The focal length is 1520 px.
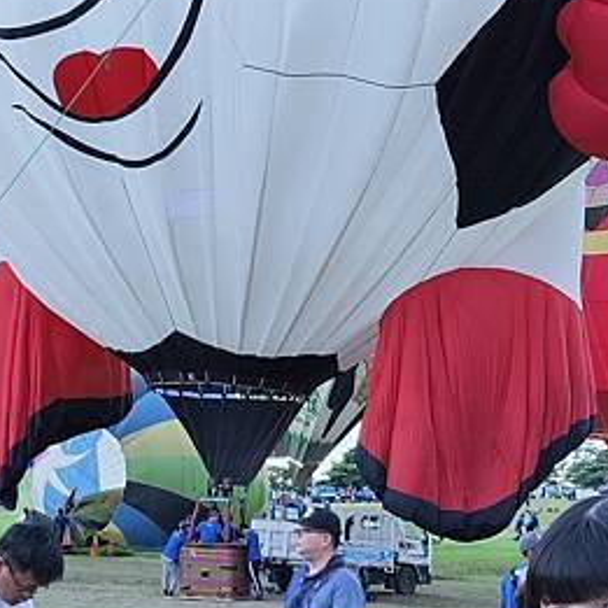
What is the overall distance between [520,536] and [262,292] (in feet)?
5.49

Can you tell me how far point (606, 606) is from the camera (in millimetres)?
1410

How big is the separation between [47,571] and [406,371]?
91.3 inches

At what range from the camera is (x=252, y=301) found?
5.21m

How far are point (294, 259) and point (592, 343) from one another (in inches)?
232

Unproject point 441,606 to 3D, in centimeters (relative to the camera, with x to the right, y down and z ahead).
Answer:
(118, 260, 1301)

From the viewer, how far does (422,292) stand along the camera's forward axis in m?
5.36

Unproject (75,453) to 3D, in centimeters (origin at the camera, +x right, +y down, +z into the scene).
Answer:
(-258, 169, 1701)

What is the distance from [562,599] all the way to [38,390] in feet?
15.5

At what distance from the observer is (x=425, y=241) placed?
17.1 ft

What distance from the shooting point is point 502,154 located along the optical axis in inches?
204

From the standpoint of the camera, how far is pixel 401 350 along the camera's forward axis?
5.29 metres

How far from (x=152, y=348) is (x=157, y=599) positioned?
24.3 ft

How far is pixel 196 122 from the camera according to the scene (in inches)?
190

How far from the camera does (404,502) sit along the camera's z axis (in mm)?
5091

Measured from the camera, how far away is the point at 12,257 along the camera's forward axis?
220 inches

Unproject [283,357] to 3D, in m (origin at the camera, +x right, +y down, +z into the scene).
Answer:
(-0.08, 0.20, 5.51)

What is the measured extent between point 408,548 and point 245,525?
157 cm
